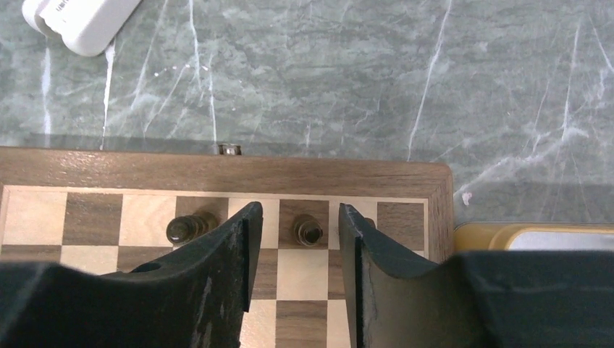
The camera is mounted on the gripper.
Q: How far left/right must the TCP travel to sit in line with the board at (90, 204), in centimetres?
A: 12.3 centimetres to the left or so.
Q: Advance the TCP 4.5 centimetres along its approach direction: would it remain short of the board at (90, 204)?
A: No.
